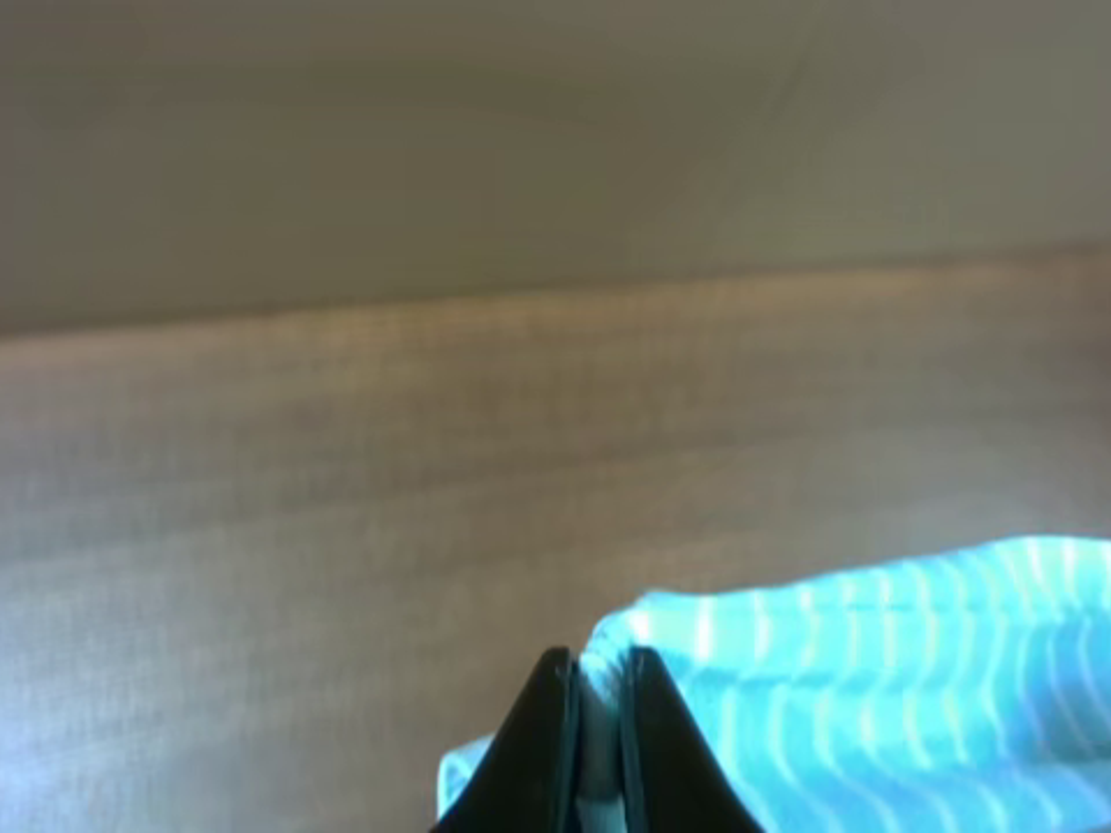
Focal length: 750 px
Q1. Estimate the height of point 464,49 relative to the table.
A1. 16.0 cm.

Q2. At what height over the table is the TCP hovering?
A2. 23.2 cm.

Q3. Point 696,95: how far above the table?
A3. 13.9 cm.

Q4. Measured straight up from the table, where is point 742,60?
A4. 15.6 cm.

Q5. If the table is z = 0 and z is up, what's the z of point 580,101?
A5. 13.7 cm.

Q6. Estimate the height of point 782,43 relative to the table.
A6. 16.2 cm.

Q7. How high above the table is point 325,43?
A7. 16.2 cm.

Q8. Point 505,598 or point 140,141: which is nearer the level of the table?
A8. Point 505,598.

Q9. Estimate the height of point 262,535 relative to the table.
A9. 0.0 cm.

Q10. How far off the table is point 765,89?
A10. 14.2 cm.

